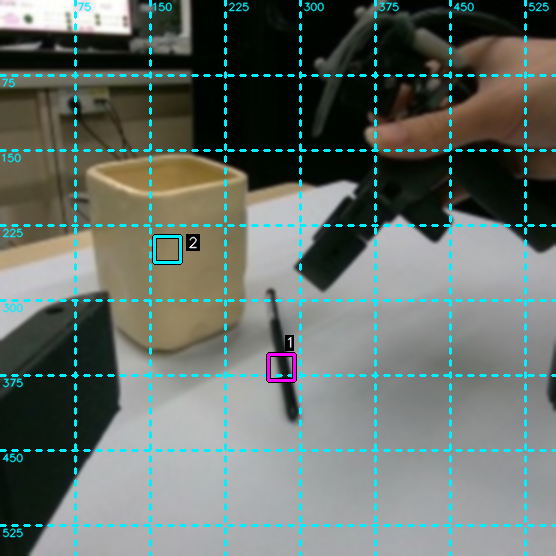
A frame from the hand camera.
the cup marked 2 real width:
0.098 m
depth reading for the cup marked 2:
0.291 m
